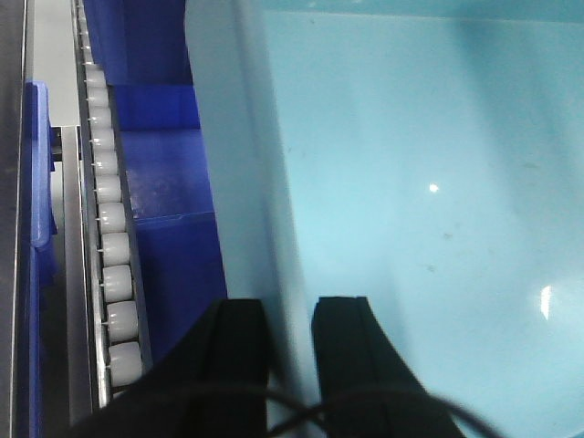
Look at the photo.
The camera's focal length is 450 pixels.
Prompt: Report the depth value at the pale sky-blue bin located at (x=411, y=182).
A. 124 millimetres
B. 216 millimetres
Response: B

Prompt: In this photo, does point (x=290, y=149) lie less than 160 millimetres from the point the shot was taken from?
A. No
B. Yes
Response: A

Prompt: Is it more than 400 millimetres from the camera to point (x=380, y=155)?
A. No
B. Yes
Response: A

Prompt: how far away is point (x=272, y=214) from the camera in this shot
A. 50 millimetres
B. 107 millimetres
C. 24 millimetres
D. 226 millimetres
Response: B

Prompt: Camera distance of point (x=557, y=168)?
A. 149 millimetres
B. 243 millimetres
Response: B

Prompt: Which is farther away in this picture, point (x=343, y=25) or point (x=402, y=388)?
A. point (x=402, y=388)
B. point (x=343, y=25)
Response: B

